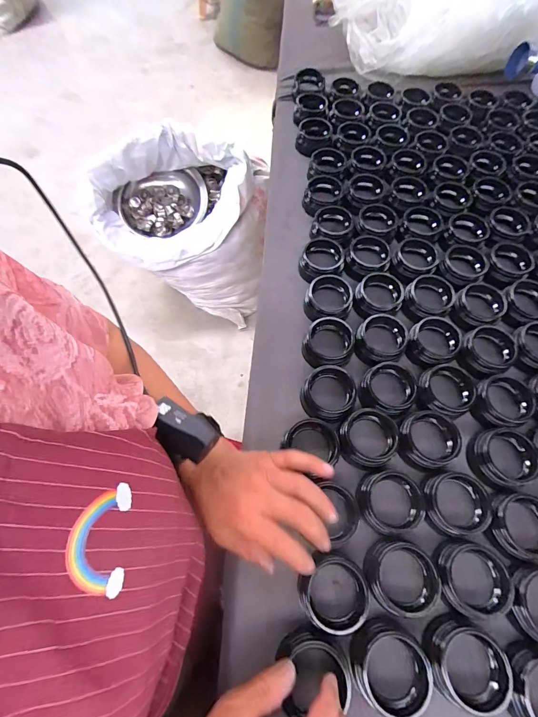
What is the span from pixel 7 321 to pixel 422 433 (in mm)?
417

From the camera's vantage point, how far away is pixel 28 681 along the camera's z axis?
0.552 feet

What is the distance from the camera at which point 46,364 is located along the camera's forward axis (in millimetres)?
227

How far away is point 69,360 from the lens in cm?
23.8

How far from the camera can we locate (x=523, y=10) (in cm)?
66.8

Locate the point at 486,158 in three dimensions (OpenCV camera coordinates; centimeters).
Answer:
(39.4, -36.2, 62.1)

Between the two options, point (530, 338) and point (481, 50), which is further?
point (481, 50)

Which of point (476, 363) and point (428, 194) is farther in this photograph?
point (428, 194)

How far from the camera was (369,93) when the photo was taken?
722 millimetres

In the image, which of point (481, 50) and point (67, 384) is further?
point (481, 50)

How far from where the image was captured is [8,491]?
0.591ft

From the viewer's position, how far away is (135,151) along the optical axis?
1184mm

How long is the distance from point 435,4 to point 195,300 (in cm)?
100.8

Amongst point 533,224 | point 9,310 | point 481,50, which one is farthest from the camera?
point 481,50

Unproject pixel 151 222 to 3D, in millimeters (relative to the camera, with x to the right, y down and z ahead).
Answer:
(-420, -486, 1223)

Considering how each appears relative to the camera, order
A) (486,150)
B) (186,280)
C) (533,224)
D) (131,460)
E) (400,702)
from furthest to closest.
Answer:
(186,280) > (486,150) > (533,224) > (400,702) > (131,460)

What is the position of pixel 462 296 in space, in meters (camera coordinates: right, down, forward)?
(0.277, -0.089, 0.492)

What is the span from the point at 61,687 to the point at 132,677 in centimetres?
5.2

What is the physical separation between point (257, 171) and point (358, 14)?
47.8 centimetres

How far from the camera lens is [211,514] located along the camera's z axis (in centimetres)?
31.9

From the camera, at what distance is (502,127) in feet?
2.185

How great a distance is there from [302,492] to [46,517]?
18.9cm

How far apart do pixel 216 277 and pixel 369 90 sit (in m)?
0.719
